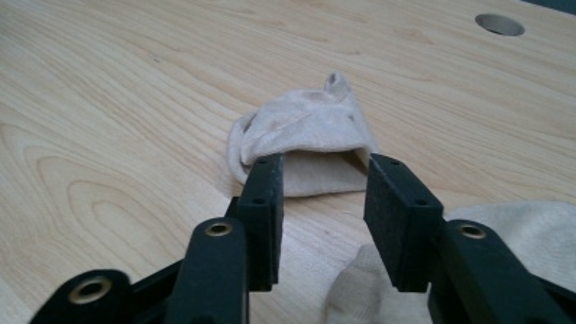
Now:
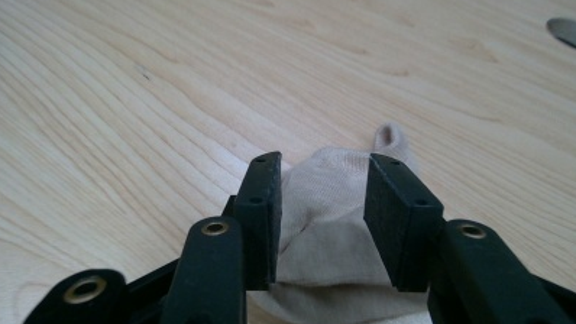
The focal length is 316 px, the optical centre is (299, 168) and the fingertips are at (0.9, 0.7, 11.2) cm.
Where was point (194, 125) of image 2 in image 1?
[193, 88]
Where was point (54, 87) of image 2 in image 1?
[89, 69]
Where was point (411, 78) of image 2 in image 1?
[362, 56]
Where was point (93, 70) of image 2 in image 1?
[117, 57]
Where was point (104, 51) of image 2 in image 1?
[125, 46]
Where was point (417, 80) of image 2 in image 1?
[366, 56]
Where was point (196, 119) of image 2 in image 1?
[194, 85]
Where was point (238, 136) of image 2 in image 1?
[226, 94]
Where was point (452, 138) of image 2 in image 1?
[391, 92]
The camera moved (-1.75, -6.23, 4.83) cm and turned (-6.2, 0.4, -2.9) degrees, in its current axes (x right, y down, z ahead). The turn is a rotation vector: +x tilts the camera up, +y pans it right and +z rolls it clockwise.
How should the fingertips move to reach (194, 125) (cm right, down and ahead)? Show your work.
Same point in image 1: (193, 88)
Lens distortion: small
Corrected for the turn = (193, 88) rotated by (6.2, -0.4, 2.9) degrees = (192, 45)
Shift in y = 45 - 125 = -80 px
Pixels from centre = 45 - 168 = -123 px
Depth = (focal length * move down - pixels from centre * move ahead) / shift = (316 * (-6.23) - (-123) * 4.83) / (-80) = (-1968.68 - (-594.09)) / (-80) = -1374.59 / (-80) = 17.2 cm
Right of the camera = (x - centre x) * depth / focal length = (194 - 299) * 17.2 / 316 = -5.7 cm
Down from the camera = (y - centre y) * depth / focal length = (125 - 168) * 17.2 / 316 = -2.3 cm
Offset = (right, down, depth) - fingertips = (-5.7, -2.3, 17.2) - (0.9, 0.7, 11.2) = (-6.6, -3.0, 6.0) cm
If I closed now, would that point be between the fingertips? no
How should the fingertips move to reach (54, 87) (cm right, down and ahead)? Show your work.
Same point in image 1: (89, 69)
Lens distortion: small
Corrected for the turn = (89, 69) rotated by (6.2, -0.4, 2.9) degrees = (83, 18)
Shift in y = 18 - 87 = -69 px
Pixels from centre = 18 - 168 = -150 px
Depth = (focal length * move down - pixels from centre * move ahead) / shift = (316 * (-6.23) - (-150) * 4.83) / (-69) = (-1968.68 - (-724.5)) / (-69) = -1244.18 / (-69) = 18.0 cm
Right of the camera ~ -14.1 cm
Down from the camera ~ -4.7 cm
Offset = (right, down, depth) - fingertips = (-14.1, -4.7, 18.0) - (0.9, 0.7, 11.2) = (-15.0, -5.4, 6.8) cm
If I closed now, would that point be between the fingertips? no
